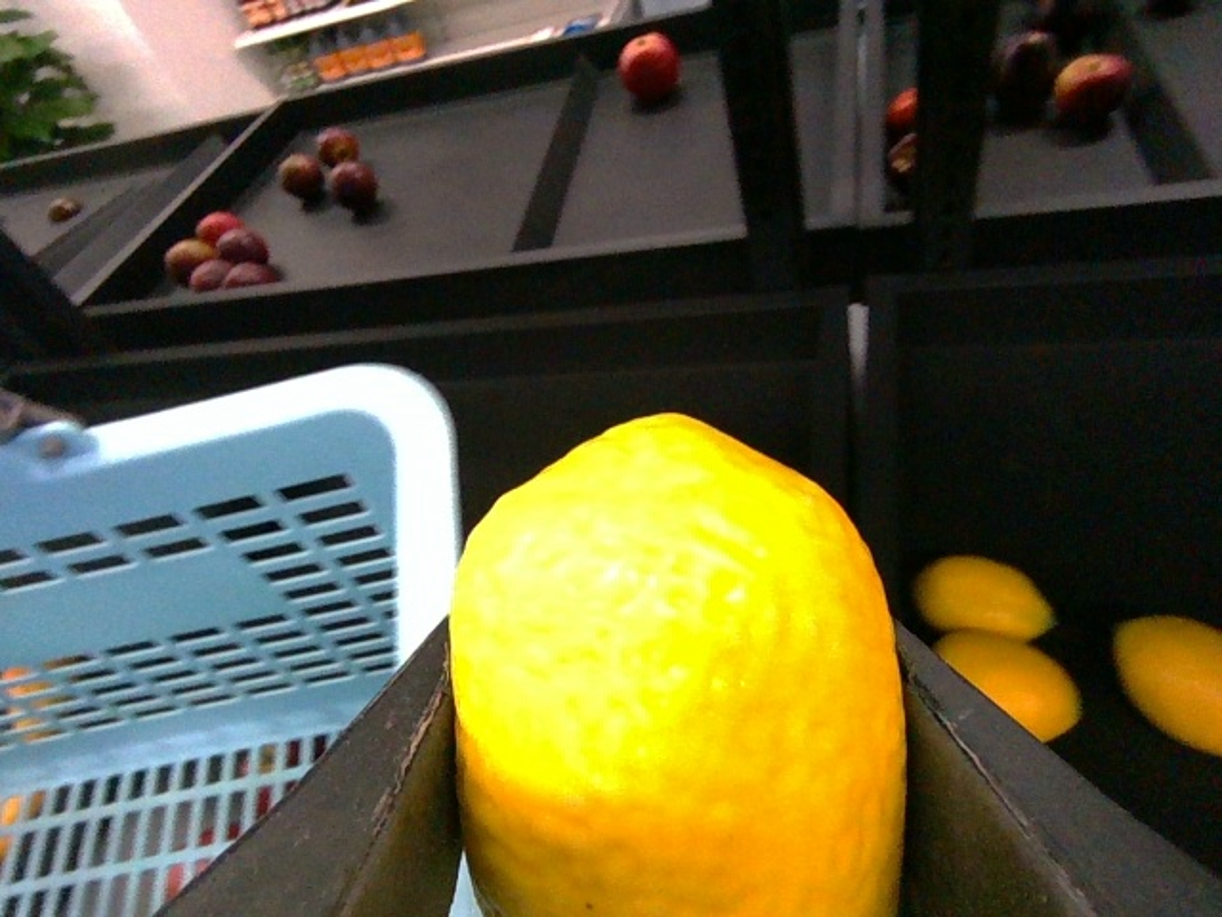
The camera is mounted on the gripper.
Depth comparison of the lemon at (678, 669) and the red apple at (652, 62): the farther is the red apple.
